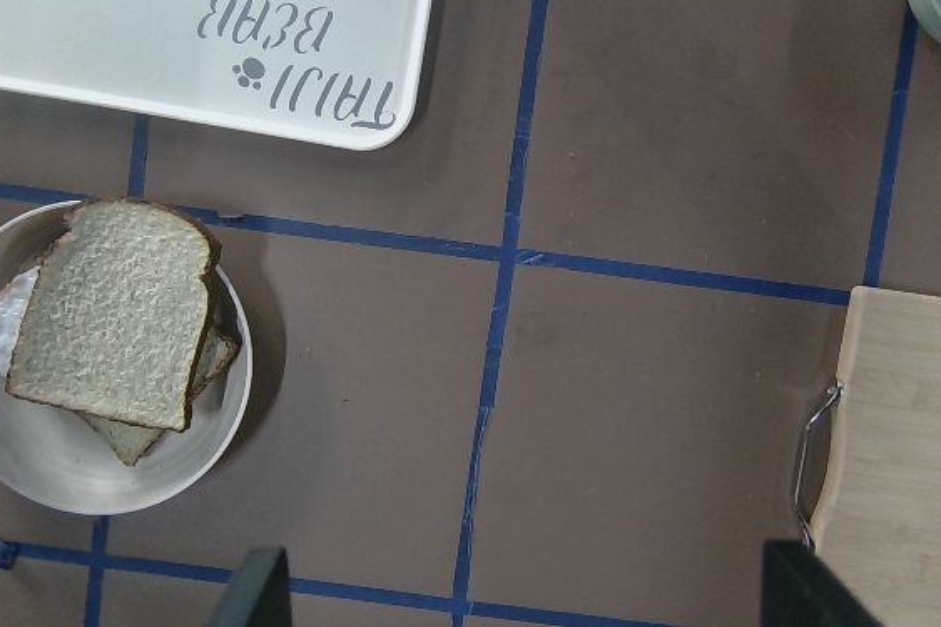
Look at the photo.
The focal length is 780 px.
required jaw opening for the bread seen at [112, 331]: 0.10 metres
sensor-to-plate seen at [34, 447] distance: 0.50 metres
